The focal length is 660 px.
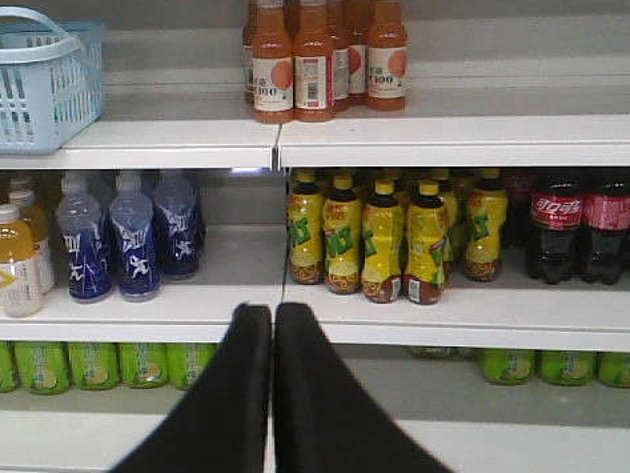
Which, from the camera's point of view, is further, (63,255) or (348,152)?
(63,255)

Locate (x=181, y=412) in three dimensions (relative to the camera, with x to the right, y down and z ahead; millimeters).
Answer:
(-16, 21, 81)

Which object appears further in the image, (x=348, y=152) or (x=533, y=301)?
(x=533, y=301)

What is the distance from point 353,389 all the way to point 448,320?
100.6cm

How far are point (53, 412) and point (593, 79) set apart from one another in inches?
42.65

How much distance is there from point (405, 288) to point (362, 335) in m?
0.12

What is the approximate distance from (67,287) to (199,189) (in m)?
0.32

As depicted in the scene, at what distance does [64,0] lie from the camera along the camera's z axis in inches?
46.62

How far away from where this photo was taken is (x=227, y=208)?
1.37 metres

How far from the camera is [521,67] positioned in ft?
4.00

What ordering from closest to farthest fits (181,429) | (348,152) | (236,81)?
(181,429), (348,152), (236,81)

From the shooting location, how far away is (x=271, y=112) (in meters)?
1.02

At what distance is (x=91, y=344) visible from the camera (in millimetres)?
1020

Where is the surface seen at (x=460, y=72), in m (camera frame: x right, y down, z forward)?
(0.268, -0.304, 1.227)

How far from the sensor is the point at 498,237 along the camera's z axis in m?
1.15

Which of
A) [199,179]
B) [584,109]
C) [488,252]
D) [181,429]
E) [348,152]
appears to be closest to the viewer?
[181,429]

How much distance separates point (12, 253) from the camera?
103.2 centimetres

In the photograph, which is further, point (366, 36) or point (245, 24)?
point (245, 24)

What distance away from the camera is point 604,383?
132.2cm

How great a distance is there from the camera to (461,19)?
119.4cm

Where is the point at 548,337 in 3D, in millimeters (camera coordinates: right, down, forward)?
(352, 152, 1050)

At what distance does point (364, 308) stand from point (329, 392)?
1.02 meters

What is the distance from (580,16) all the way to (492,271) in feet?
1.57
